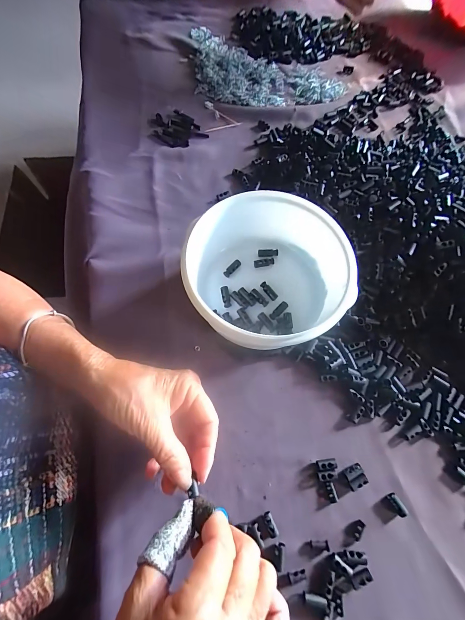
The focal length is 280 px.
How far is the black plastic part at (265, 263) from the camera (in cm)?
34.3
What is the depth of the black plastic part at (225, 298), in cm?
32.4
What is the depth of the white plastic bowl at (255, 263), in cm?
29.9
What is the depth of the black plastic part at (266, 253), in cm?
34.8
